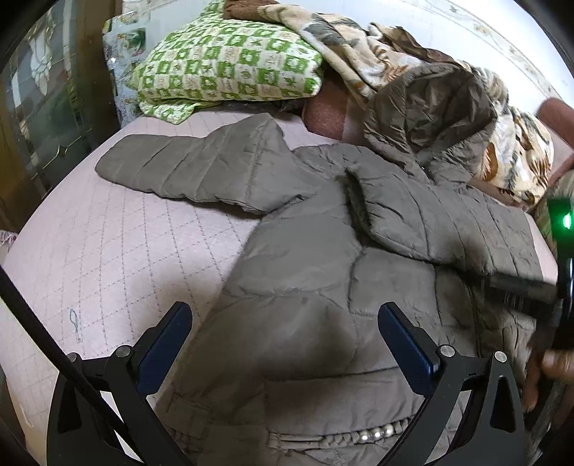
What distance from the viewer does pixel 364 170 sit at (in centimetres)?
23.6

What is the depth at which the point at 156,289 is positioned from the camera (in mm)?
187

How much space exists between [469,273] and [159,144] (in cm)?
53.0

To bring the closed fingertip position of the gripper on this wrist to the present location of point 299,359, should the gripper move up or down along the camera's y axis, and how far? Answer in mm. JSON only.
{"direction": "down", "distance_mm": 47}

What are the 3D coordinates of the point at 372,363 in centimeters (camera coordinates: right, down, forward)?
(6.4, 9.1, 13.4)

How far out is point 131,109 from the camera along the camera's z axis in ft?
1.945

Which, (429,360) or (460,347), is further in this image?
(460,347)

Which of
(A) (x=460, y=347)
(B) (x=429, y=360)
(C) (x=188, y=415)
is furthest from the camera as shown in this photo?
(A) (x=460, y=347)

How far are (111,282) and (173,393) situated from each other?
0.476ft

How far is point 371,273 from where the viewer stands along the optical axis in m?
0.187

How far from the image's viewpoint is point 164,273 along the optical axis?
0.655ft

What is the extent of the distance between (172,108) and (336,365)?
628mm

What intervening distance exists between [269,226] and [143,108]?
1.883 ft

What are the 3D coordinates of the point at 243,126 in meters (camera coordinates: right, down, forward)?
(-0.062, -0.168, 0.293)

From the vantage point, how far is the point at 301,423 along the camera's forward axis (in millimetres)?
105

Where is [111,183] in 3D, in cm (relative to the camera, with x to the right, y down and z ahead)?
(-31.2, -10.0, 29.5)

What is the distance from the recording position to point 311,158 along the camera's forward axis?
1.073 ft

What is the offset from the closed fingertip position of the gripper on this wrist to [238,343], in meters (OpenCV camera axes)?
(-0.033, 0.037, 0.008)

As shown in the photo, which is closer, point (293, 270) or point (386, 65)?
point (293, 270)

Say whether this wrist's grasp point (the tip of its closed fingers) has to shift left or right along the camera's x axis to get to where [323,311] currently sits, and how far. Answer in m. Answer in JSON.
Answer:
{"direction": "right", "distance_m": 0.029}

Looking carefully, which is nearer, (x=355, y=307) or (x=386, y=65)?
(x=355, y=307)

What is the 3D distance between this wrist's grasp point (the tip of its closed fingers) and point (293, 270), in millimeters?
53

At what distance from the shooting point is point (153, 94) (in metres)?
0.412

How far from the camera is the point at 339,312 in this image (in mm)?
162

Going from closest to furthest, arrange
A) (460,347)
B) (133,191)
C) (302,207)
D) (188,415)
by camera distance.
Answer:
(188,415)
(460,347)
(302,207)
(133,191)

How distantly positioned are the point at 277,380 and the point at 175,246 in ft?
0.571

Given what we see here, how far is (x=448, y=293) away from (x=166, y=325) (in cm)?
24.5
